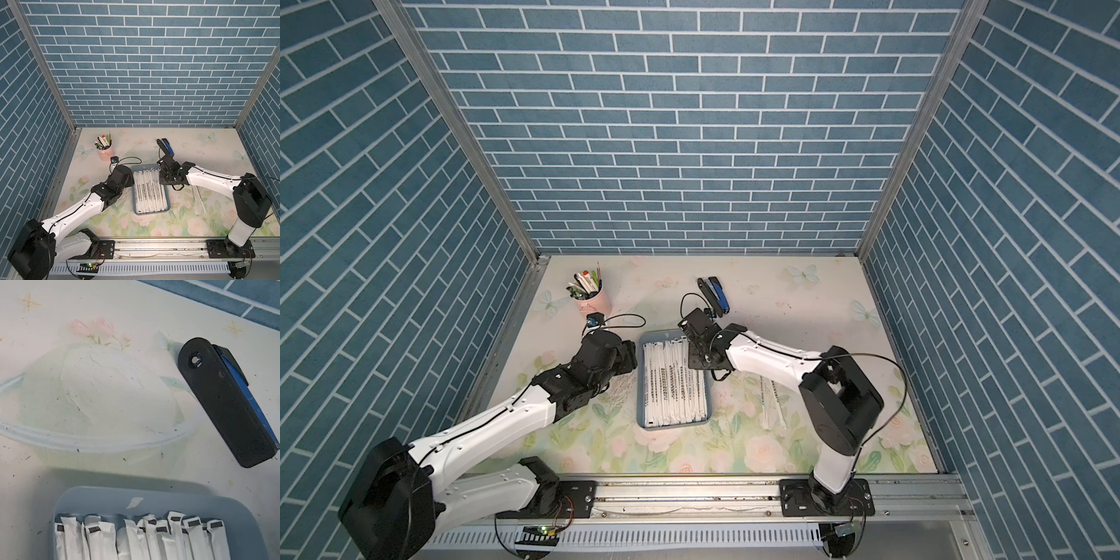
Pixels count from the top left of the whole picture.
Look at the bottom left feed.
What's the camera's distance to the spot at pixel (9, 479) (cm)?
21.4 cm
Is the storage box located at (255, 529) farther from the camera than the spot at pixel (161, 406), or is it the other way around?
the spot at pixel (161, 406)
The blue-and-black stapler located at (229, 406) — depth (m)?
0.375 m
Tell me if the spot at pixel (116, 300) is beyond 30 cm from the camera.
yes
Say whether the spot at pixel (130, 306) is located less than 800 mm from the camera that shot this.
yes
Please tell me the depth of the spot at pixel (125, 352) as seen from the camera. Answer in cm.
37.8 cm
